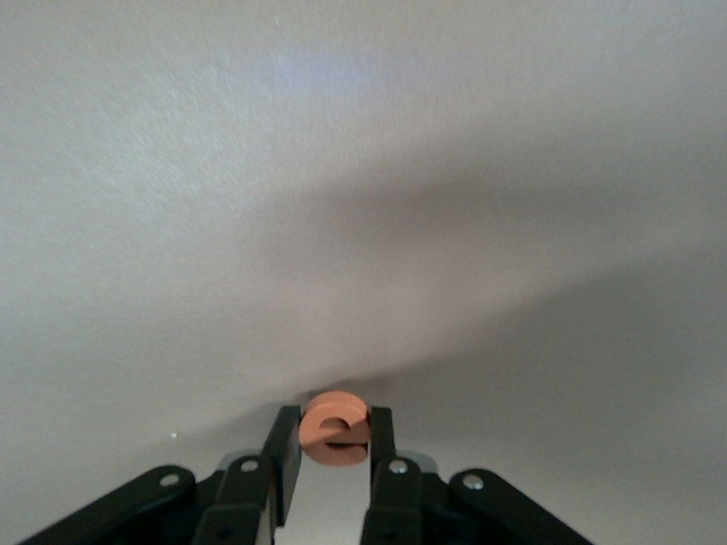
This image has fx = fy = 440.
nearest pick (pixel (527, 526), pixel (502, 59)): Pixel (527, 526)
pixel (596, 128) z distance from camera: 146mm
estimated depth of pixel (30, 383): 172mm
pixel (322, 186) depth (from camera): 152mm
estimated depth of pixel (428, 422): 172mm
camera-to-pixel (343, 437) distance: 159mm
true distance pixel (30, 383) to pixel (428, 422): 158mm
